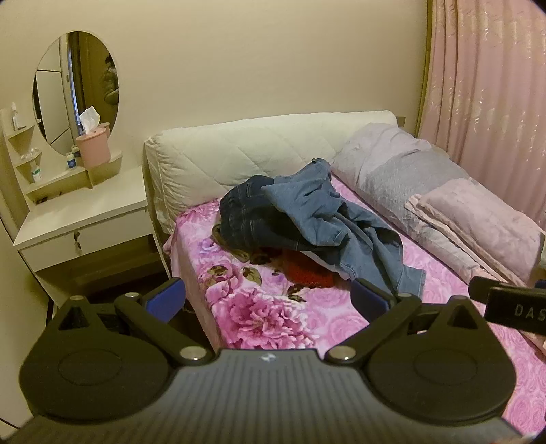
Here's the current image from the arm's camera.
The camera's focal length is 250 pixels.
How far from the camera would you say point (181, 191) is (millimeters)? Number only. 980
How far from the camera would you say point (160, 180) is (millimeters)? Number only. 984
How far from the camera would you say point (428, 208) is (millimeters)? Number only. 789
How far from the camera would you say point (272, 257) is (millimeters)? Number only. 777
